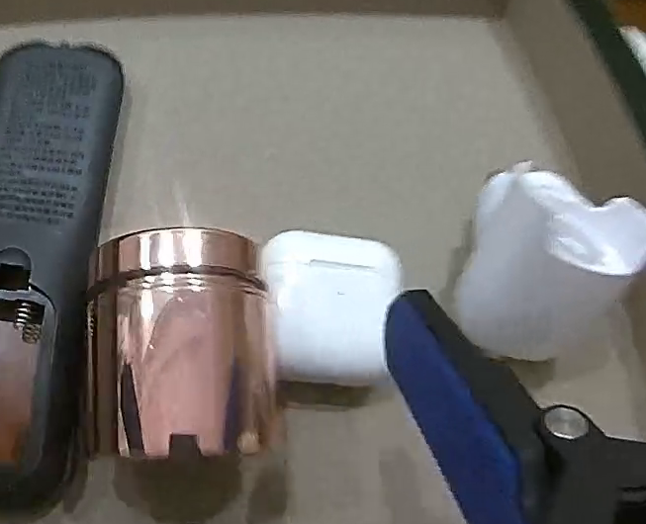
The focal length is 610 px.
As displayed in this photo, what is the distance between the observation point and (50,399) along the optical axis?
0.466 ft

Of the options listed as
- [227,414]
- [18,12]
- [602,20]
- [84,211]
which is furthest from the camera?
[602,20]

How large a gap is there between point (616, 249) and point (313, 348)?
0.09m

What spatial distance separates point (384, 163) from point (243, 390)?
0.11 meters

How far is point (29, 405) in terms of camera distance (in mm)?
140

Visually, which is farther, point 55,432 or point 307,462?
point 307,462

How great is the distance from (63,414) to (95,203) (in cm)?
6.3

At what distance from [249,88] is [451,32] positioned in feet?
0.34

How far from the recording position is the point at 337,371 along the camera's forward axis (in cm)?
16.6

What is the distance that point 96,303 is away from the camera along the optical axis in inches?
5.41

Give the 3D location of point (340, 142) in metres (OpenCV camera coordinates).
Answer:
(0.007, -0.042, 0.214)

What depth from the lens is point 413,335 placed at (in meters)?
0.11

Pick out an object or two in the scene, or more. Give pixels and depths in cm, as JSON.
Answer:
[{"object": "white earbud case", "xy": [327, 305], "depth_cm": 16.6}, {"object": "copper tin", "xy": [177, 343], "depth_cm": 12.9}, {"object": "white plastic cup", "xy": [543, 265], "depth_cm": 16.6}, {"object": "black remote", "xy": [26, 261], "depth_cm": 15.0}]

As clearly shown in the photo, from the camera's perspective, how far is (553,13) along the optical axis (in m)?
0.24

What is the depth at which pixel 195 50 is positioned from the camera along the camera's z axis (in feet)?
0.69

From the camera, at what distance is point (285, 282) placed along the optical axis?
165 millimetres

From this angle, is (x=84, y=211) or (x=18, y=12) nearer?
(x=84, y=211)

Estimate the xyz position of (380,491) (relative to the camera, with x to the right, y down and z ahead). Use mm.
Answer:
(20, 69, 174)
